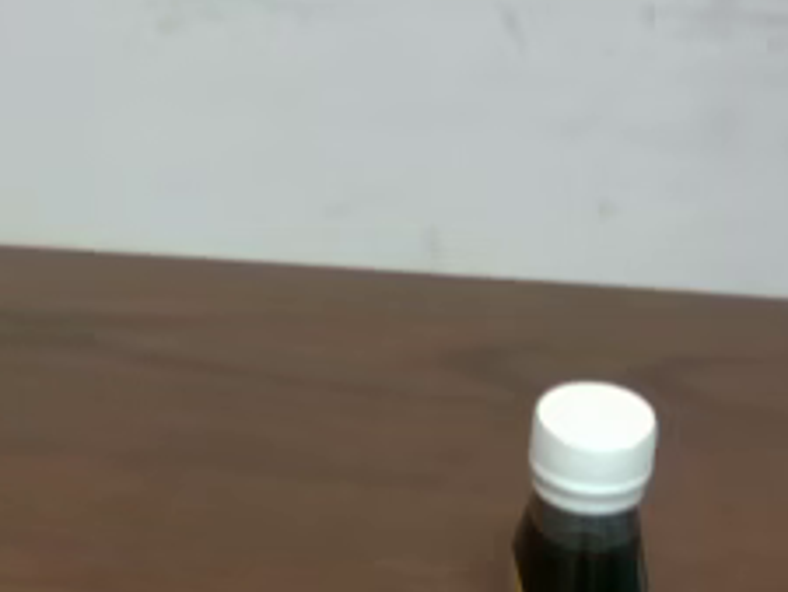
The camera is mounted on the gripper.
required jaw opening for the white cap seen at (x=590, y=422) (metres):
0.03
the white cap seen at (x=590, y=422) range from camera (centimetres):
27
